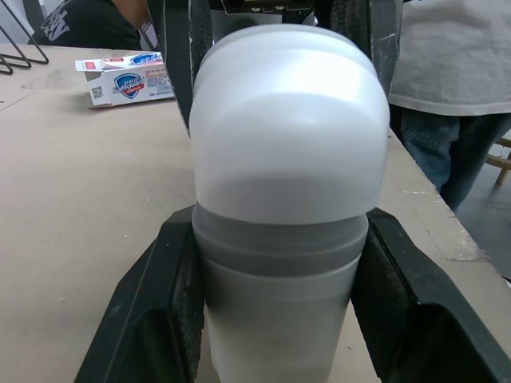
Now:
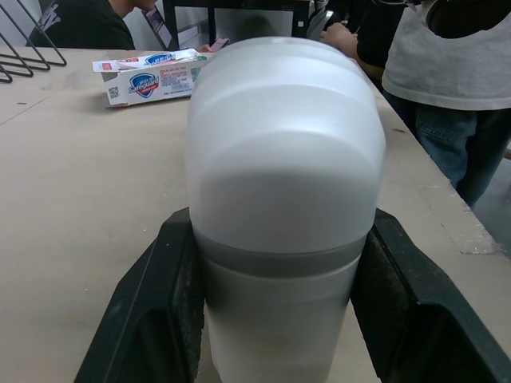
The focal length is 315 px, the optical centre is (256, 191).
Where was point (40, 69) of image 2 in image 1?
[20, 66]
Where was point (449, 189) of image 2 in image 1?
[435, 195]
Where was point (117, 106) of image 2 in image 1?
[101, 107]
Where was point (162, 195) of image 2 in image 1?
[146, 199]
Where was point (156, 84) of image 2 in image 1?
[141, 85]
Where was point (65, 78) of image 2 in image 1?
[47, 77]
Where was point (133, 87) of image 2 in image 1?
[118, 87]
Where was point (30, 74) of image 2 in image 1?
[10, 72]
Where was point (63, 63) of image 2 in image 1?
[45, 61]
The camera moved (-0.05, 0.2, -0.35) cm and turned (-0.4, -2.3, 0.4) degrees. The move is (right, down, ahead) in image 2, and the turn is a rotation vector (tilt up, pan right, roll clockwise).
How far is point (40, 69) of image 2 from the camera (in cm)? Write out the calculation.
Match in image 1: (20, 66)
Lens distortion: small
With the camera's turn undone = (20, 66) rotated by (0.4, 2.3, -0.4) degrees = (38, 69)
Parallax in x = 38 - 40 = -2 px, too small to triangulate
Estimated depth: about 42.3 cm
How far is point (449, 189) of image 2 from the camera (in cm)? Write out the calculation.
Match in image 1: (435, 195)
Lens distortion: small
With the camera's turn undone = (435, 195) rotated by (0.4, 2.3, -0.4) degrees = (452, 192)
Parallax in x = 452 - 449 = 3 px, too small to triangulate
Estimated depth: about 22.5 cm
